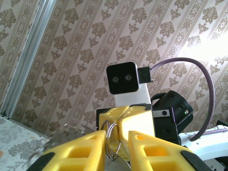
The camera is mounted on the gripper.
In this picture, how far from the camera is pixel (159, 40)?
Close to 637 millimetres.
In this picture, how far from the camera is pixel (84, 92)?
Close to 687 millimetres.
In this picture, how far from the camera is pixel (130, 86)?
Close to 190 millimetres.
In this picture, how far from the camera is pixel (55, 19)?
Close to 646 millimetres.
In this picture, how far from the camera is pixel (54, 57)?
Close to 672 millimetres.
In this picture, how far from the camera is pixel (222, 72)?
Close to 642 millimetres.
